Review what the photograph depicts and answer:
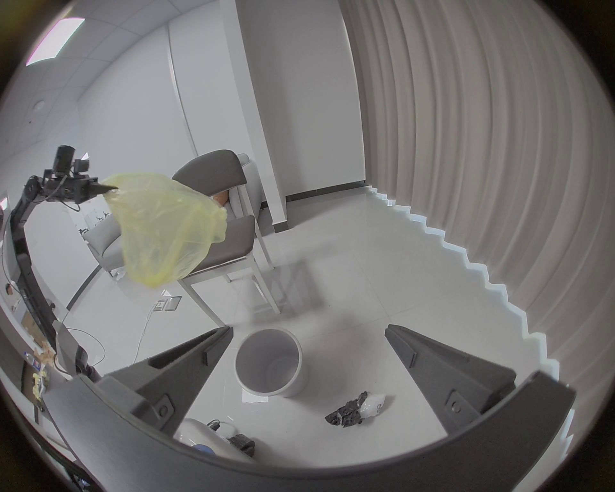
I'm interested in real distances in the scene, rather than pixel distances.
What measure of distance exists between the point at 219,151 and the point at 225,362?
1026mm

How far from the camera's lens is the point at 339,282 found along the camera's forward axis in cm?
94.7

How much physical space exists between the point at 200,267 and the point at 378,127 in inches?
75.34

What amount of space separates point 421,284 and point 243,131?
217.3 cm

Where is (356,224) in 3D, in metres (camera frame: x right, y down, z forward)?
(0.435, -0.196, 1.426)

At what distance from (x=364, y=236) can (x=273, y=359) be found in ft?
3.416

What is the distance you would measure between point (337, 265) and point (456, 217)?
0.874m

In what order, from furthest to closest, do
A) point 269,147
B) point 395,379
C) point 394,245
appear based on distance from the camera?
1. point 269,147
2. point 394,245
3. point 395,379

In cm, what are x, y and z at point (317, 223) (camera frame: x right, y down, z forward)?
(9.1, -22.5, 156.4)

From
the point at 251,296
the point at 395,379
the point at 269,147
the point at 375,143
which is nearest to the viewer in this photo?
the point at 395,379

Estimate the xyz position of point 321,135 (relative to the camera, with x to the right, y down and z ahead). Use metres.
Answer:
(0.159, -1.312, 1.738)

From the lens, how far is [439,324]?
23.81 inches

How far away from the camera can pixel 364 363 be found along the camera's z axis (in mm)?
572

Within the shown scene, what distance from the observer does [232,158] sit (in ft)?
2.345

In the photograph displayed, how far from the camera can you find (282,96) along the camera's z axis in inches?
56.46

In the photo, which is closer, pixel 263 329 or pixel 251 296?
pixel 263 329

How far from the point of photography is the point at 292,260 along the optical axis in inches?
46.99

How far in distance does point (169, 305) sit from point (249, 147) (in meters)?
1.779

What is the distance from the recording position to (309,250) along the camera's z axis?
1251 mm

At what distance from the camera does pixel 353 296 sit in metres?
0.850

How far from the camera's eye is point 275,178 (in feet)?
4.388

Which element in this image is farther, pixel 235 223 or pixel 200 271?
pixel 235 223

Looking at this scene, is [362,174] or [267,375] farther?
[362,174]
